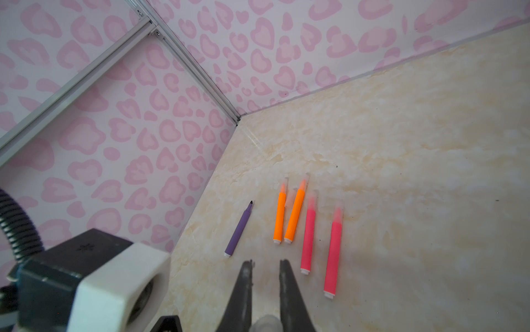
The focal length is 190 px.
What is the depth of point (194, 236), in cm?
50.8
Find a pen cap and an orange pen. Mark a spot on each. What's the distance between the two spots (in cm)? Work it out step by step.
Pen cap: pixel (339, 205), depth ≈ 31.3 cm
Orange pen: pixel (297, 206), depth ≈ 35.6 cm
Difference across the image ≈ 6.5 cm
Depth difference = 35.6 - 31.3 = 4.3 cm
Distance = √(difference across the image² + depth difference²) = √(6.5² + 4.3²) = 7.8 cm
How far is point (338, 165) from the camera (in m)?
0.365
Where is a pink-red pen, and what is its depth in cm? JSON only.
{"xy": [332, 270], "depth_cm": 26.4}
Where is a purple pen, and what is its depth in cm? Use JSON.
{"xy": [241, 224], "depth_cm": 41.6}
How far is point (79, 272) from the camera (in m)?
0.072
